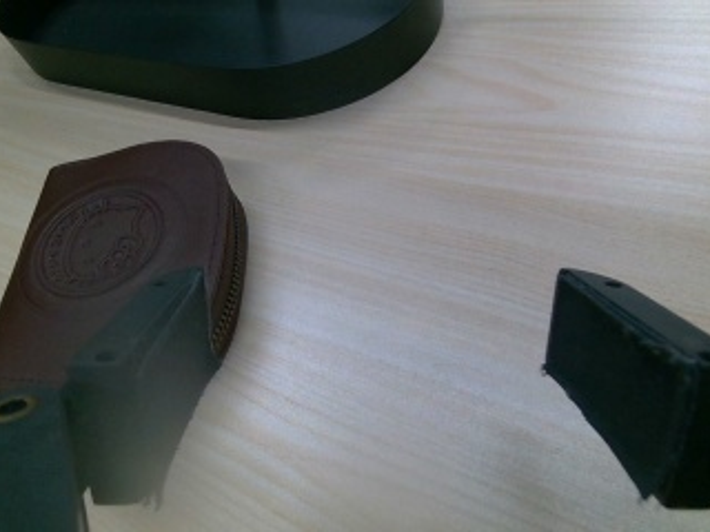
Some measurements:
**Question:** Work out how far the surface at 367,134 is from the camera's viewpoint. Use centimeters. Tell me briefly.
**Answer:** In this image, the depth of the surface at 367,134 is roughly 21.7 cm.

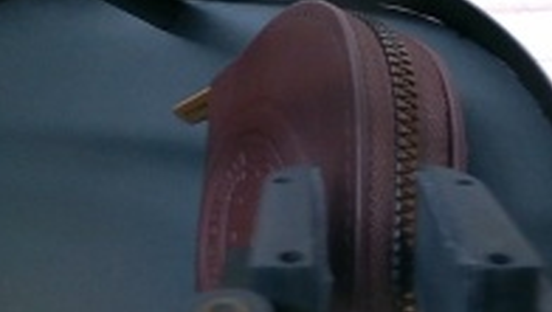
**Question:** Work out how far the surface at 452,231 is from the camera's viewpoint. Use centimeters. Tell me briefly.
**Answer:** In this image, the depth of the surface at 452,231 is roughly 8.2 cm.

